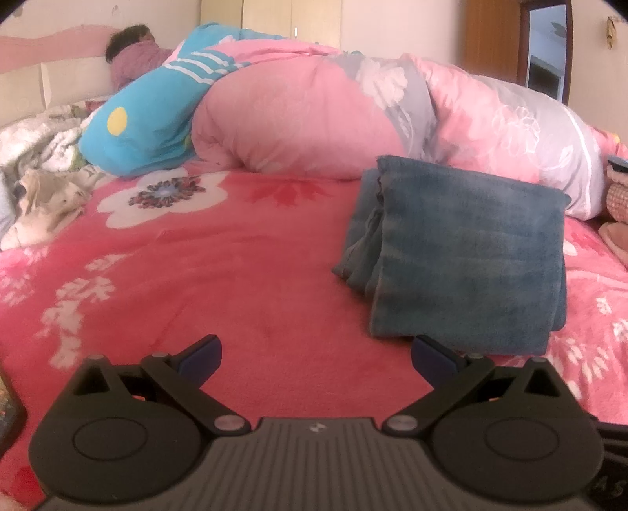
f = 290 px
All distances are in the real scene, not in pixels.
Query: So how far is point <147, 77> from point <315, 489>?
Result: That's roughly 647 mm.
Query: So how far is point <198, 157> from point <324, 370>?
Result: That's roughly 491 mm.
Query: So how far is point <322, 319> from point <355, 41>?
Result: That's roughly 2462 mm.
Query: For this image, determine the depth of point <147, 77>.
Result: About 413 mm from the camera.
Query: Is point <198, 157> nearer the camera than point <355, 41> is? Reply YES or NO.
Result: YES
Query: Which sits closer to the camera, point <315, 489> or point <352, 20>, in this frame?
Result: Point <315, 489> is closest.
Query: How far is point <322, 319> from where the picture was taken?
Result: I'd estimate 224 mm.
Query: what depth is point <324, 370> at
Result: About 183 mm.
